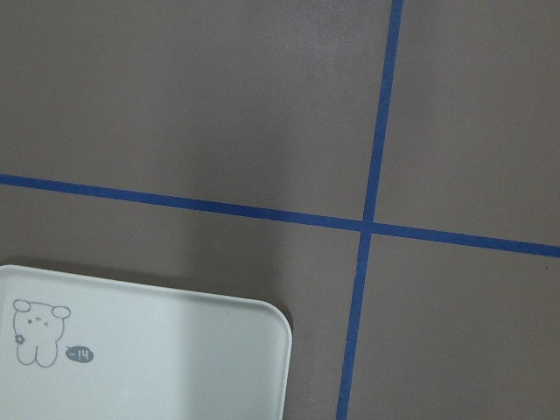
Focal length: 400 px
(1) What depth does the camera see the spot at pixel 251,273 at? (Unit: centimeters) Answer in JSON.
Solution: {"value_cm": 38.5}
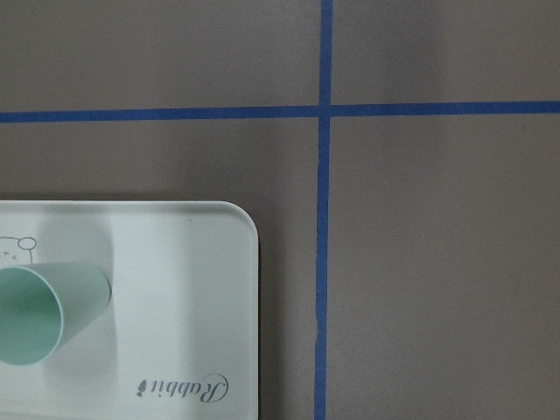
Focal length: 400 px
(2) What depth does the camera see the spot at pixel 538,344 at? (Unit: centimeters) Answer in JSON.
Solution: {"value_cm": 33.9}
